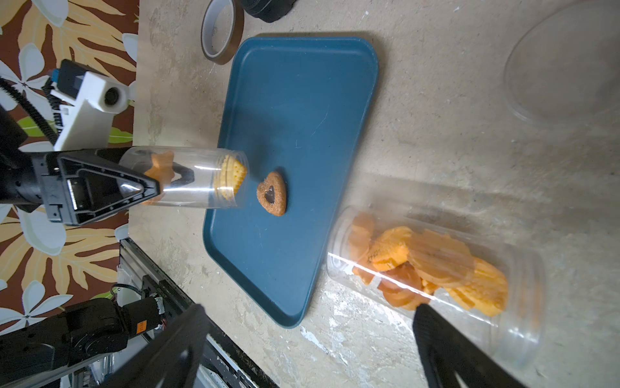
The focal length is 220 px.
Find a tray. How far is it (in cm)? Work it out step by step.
Pixel: (295, 101)
Edges: (240, 287), (315, 37)
Size in pixels = √((315 − 240)² + (287 − 37)²) = 261 px
Real size ≈ 31.0 cm
Distance from the camera = focal length × real size / size in pixels = 220 × 31.0 / 261 = 26.1 cm
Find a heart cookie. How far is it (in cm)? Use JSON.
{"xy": [273, 194], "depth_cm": 26.5}
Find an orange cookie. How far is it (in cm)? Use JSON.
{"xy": [162, 163], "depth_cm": 23.1}
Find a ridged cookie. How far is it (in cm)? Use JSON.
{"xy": [230, 179], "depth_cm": 23.0}
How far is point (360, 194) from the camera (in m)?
0.218
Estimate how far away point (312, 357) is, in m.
0.258
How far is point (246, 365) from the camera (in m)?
0.330
